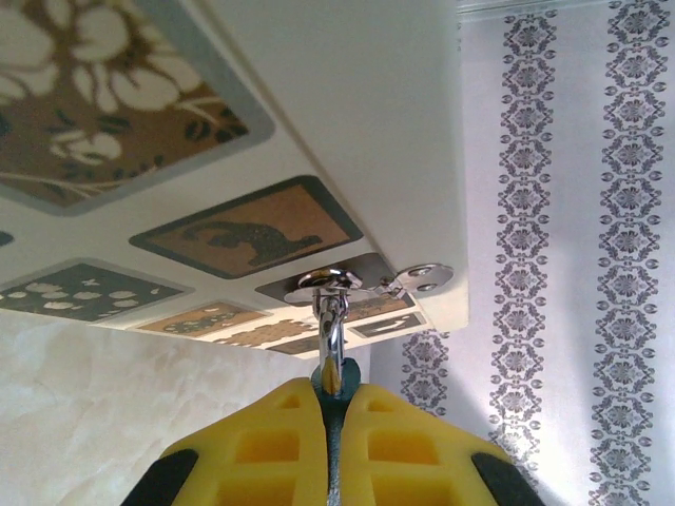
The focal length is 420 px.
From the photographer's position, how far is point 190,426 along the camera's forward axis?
0.713 feet

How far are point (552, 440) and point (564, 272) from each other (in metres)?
0.240

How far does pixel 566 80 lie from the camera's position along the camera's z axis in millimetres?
590

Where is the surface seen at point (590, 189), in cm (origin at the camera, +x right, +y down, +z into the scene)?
(36.5, -9.5, 57.8)

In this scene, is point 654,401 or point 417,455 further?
point 654,401

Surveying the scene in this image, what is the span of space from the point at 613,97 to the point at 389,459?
2.227 ft

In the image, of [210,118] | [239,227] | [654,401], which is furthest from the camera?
[654,401]

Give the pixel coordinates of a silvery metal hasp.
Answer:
(422, 278)

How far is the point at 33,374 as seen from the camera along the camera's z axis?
137 mm

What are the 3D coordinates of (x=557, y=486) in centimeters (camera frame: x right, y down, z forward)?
(32.2, 32.7, 58.2)

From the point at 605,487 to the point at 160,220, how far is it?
0.718 metres

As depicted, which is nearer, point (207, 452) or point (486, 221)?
point (207, 452)

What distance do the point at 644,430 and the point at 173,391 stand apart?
631mm

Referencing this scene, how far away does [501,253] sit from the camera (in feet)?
2.016

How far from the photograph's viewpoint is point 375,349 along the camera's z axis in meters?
0.671

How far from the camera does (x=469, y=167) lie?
63.2 centimetres

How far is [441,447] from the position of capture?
0.216ft

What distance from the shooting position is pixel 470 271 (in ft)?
2.054
